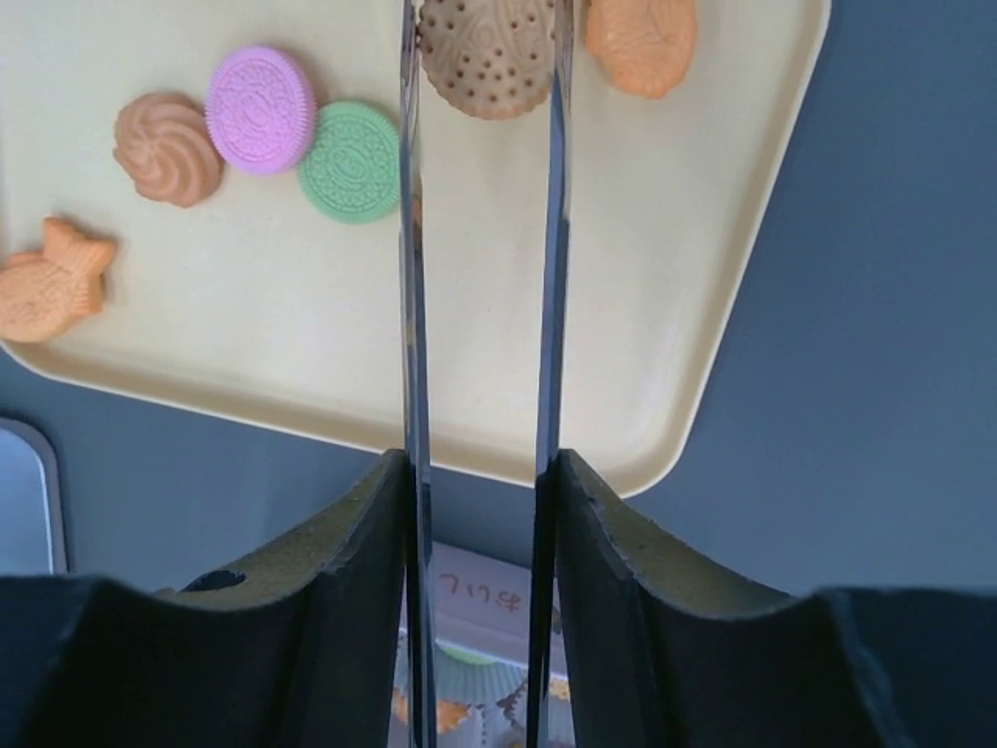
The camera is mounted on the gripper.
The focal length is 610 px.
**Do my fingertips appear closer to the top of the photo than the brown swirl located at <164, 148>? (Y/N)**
N.

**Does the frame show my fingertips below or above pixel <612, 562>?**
Above.

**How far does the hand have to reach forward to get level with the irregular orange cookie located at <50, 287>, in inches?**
4.3 inches.

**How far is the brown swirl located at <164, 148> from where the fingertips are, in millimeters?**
180 millimeters.

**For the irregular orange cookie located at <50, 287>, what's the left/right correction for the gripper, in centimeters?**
Left by 18.0 centimeters.

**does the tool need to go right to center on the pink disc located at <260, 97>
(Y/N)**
N.

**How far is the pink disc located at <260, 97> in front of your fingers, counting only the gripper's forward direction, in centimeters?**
14.0 centimeters.

